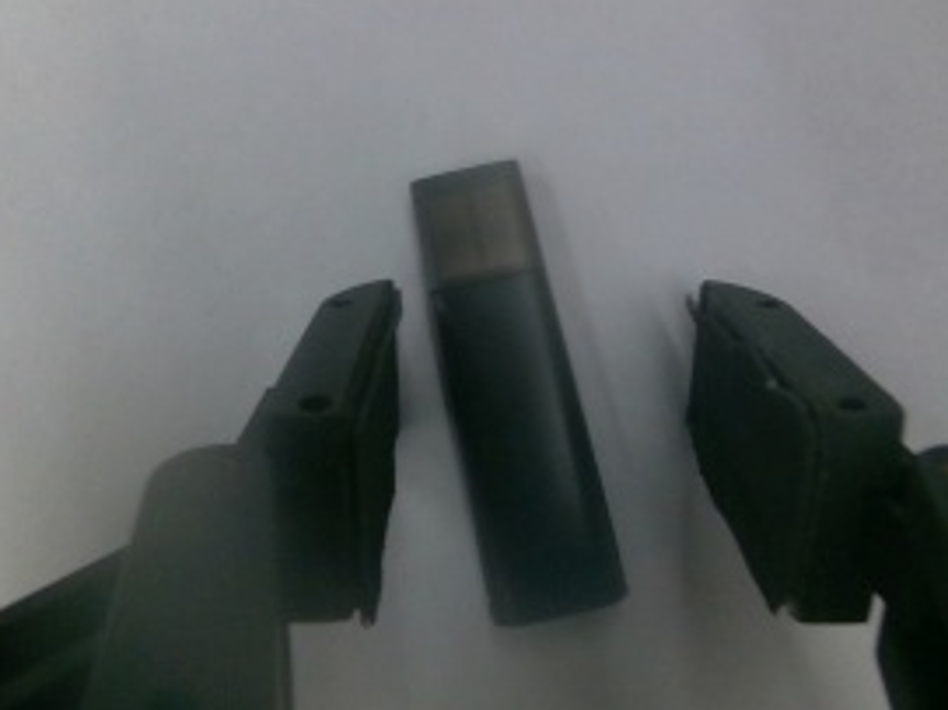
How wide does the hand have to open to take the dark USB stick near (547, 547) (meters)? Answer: 0.017 m
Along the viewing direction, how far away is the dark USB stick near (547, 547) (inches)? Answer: 4.0 in or so.
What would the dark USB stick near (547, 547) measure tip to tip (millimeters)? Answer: Approximately 61 mm.
